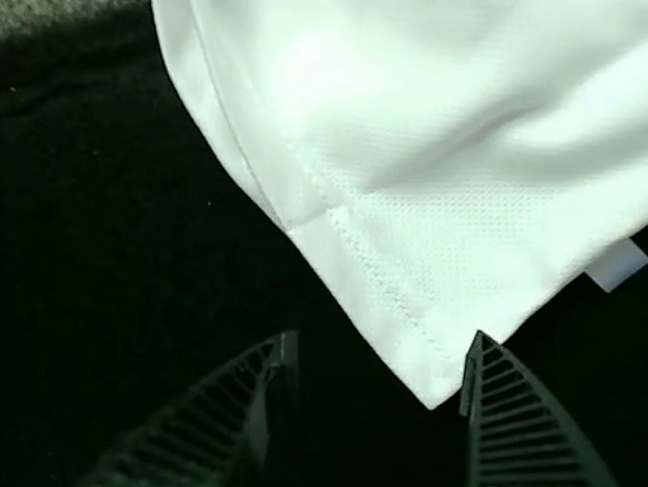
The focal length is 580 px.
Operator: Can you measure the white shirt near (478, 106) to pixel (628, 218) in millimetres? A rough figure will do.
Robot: 48 millimetres
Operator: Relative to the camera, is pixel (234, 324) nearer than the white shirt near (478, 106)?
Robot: no
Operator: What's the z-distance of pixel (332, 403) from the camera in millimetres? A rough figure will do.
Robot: 172 millimetres
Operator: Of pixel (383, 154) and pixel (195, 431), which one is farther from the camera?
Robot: pixel (383, 154)
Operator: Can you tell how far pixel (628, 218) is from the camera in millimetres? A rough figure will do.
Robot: 148 millimetres
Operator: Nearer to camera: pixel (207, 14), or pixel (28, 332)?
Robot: pixel (207, 14)
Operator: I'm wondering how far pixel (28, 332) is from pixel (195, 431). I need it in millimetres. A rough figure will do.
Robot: 122 millimetres
